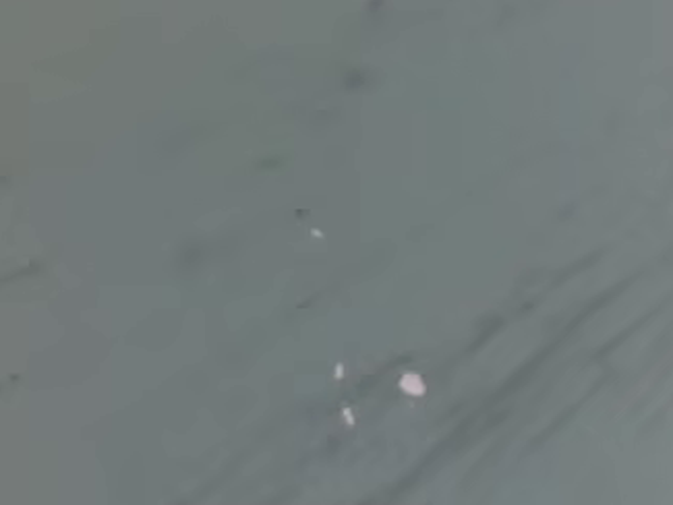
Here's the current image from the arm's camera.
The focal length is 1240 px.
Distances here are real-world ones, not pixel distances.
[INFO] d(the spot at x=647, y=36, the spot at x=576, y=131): 6.0 cm.
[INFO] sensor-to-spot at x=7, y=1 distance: 33.3 cm.
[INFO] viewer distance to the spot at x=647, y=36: 48.4 cm.
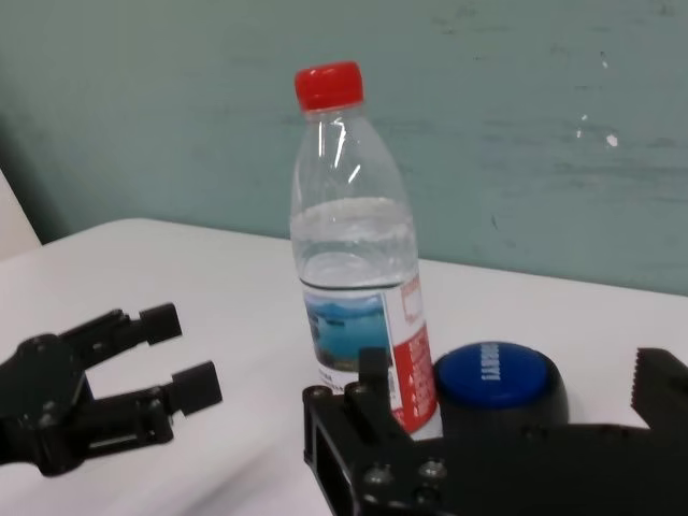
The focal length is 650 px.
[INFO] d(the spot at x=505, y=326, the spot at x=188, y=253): 43.7 cm.
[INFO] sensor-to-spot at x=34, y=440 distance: 25.6 cm.
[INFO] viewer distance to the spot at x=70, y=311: 68.2 cm.
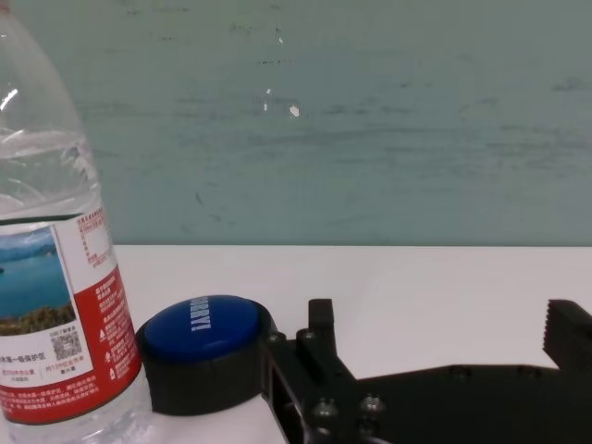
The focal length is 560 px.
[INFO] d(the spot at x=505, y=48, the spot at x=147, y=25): 30.1 cm.
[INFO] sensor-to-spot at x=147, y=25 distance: 49.7 cm.
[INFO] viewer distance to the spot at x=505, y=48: 42.7 cm.
